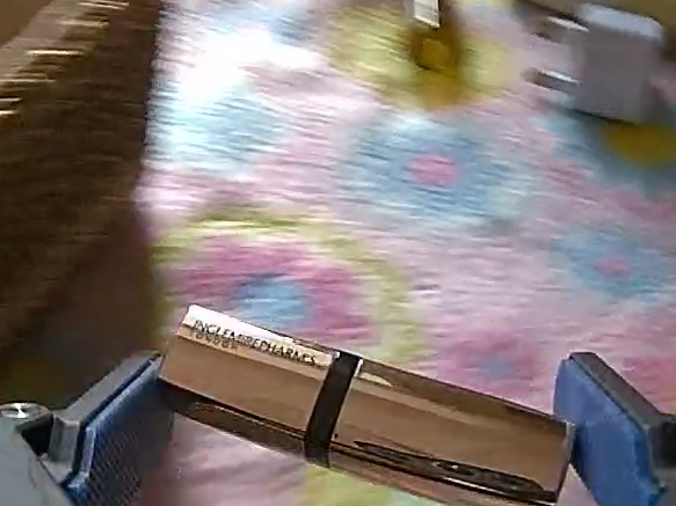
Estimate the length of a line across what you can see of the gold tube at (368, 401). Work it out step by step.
True size ≈ 1.8 cm
Edge pixels: (347, 471), (381, 363)
Apparent size = √((381 - 347)² + (471 - 363)²) = 113 px
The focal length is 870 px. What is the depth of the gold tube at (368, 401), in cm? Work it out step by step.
Distance from the camera = focal length · true size / apparent size = 870 · 1.8 / 113 = 13.9 cm
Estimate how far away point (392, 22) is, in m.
0.338
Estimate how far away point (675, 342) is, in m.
0.247
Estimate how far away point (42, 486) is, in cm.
8.2
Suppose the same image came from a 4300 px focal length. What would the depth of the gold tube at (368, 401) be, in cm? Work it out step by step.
Distance from the camera = focal length · true size / apparent size = 4300 · 1.8 / 113 = 68.5 cm
